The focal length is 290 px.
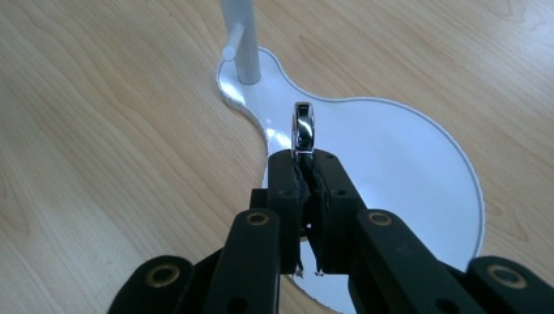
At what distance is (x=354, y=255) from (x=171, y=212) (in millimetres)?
189

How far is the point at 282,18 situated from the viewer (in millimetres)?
279

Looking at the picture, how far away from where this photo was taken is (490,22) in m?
0.272

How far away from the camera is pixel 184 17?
28.2cm

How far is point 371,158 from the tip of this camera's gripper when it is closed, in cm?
13.3

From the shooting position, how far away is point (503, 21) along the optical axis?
10.71 inches

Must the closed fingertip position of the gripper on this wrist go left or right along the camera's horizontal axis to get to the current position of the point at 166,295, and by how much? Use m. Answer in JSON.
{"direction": "left", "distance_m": 0.029}

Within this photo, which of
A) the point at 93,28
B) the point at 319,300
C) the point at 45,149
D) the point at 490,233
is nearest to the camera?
the point at 319,300

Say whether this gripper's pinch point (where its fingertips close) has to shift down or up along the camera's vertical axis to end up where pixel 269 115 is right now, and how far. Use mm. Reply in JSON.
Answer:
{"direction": "up", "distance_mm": 41}

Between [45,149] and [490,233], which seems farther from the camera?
[45,149]

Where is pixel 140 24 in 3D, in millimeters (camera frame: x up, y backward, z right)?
(132, -281, -136)

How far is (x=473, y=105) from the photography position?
0.250 meters

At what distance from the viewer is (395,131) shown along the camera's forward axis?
0.232m

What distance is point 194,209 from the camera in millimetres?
231

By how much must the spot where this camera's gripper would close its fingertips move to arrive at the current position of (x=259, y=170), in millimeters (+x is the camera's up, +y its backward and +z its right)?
(-5, -126, -23)

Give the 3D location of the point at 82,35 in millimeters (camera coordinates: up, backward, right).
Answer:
(119, -279, -192)

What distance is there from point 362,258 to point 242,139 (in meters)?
0.187

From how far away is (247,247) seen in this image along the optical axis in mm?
62

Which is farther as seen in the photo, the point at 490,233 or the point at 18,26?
the point at 18,26

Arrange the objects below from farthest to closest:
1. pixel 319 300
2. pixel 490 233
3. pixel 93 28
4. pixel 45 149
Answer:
pixel 93 28 > pixel 45 149 > pixel 490 233 > pixel 319 300

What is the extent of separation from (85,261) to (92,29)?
0.720 ft

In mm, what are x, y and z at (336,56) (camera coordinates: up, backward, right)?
(94, -266, 56)

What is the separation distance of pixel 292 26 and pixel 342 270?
252mm

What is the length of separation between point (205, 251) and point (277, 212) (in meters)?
0.165

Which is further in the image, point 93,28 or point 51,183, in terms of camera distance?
point 93,28

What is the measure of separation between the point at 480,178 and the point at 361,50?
152 mm

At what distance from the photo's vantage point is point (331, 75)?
0.261 meters
